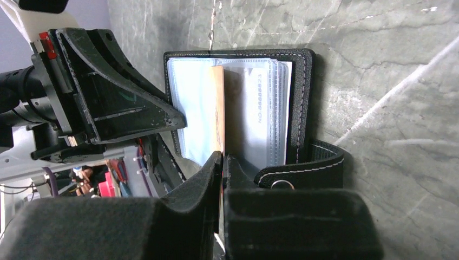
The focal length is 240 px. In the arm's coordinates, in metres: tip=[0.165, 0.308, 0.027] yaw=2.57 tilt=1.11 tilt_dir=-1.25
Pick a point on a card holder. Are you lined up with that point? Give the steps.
Card holder: pixel (311, 170)
Spot straight below the gripper: (249, 152)
Offset right in the image: about 0.064 m
Offset up in the image: about 0.016 m, ignoring height (the point only appears below the landing spot because of the viewpoint)
Image right, in the arm's axes = (cos(yaw), sin(yaw)) = (cos(2.57), sin(2.57)) = (-0.841, 0.541)
Image up, in the arm's axes = (-sin(yaw), cos(yaw)) = (-0.541, -0.841)
Move = offset right * image right + offset up * image up = 0.064 * (-0.841, 0.541) + 0.016 * (-0.541, -0.841) = (-0.062, 0.021) m
Goal = tip + move = (0.165, 0.308) + (-0.062, 0.021) = (0.103, 0.329) m
Distance to move = sqrt((-0.062)^2 + 0.021^2) = 0.065 m
Lined up (within 0.02 m)? 0.065 >= 0.02, so no
